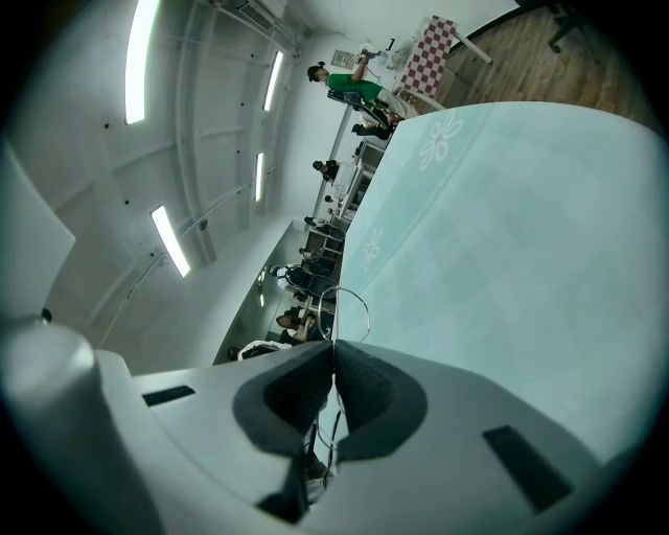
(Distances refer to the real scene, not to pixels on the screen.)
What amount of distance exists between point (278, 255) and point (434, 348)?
5410 millimetres

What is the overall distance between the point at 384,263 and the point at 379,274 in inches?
1.12

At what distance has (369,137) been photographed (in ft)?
10.635

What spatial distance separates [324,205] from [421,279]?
513.1 cm

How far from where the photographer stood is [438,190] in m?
0.241

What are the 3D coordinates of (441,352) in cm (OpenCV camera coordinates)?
(12.6, 10.1, 14.8)

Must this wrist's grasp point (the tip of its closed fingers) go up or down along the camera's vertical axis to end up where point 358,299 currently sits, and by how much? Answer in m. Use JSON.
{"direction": "down", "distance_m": 0.053}

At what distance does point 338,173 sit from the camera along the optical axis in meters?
2.016

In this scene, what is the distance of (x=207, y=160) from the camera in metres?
2.179

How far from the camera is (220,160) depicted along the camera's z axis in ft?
8.118

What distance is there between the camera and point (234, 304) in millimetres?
3112

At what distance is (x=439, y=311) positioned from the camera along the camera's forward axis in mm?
175

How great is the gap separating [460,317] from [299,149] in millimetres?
4967

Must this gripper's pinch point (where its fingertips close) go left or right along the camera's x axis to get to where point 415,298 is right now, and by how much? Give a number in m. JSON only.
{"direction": "right", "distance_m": 0.138}

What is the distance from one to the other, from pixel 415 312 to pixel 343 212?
2.360 m

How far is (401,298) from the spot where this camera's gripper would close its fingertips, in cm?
20.8

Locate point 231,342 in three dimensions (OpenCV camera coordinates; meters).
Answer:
(-2.965, 2.247, 3.892)

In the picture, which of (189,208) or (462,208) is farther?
(189,208)

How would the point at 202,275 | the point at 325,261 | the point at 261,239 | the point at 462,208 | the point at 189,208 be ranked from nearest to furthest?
the point at 462,208 < the point at 189,208 < the point at 202,275 < the point at 261,239 < the point at 325,261

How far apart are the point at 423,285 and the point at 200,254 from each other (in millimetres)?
4300

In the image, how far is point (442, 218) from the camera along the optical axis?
8.55 inches

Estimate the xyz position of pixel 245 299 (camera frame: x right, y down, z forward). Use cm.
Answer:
(-202.5, 78.2, 333.1)

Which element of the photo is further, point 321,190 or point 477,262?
point 321,190

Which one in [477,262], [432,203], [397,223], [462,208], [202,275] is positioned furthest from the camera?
[202,275]

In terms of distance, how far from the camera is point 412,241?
0.948 ft

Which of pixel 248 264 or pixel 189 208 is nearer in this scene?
pixel 189 208

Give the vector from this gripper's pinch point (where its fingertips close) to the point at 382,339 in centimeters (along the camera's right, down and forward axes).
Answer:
(10.1, 8.9, 17.4)
